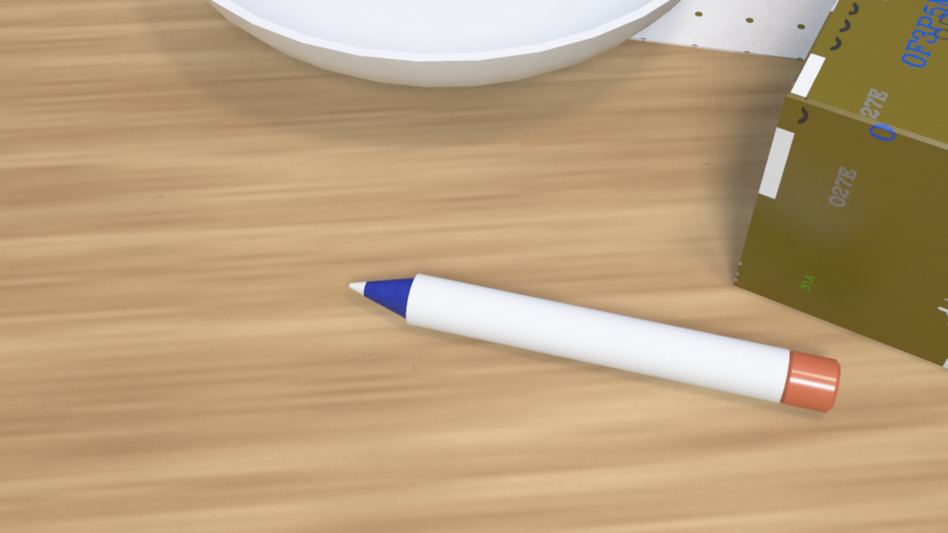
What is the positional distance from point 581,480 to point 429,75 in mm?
116

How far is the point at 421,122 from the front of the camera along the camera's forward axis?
1.163 ft

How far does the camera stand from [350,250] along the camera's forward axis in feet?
1.060

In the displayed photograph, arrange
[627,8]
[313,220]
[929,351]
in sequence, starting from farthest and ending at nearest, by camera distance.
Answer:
1. [627,8]
2. [313,220]
3. [929,351]

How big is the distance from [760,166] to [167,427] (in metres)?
0.183

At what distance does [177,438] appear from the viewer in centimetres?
28.6

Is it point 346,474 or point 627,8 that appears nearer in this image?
point 346,474

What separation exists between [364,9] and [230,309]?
122mm

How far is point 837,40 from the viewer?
0.880 ft

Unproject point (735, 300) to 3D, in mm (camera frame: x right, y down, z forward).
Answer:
(70, 9, 312)

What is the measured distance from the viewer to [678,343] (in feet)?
0.941

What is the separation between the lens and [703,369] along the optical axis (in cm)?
28.5

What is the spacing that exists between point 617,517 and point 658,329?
0.048 m

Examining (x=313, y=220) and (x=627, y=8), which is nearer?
(x=313, y=220)

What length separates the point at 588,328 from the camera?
29.0cm

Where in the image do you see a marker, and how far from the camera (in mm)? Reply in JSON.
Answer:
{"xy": [611, 340], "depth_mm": 289}

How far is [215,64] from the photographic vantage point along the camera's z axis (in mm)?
371

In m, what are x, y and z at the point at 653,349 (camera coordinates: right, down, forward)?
(0.045, 0.021, 0.287)
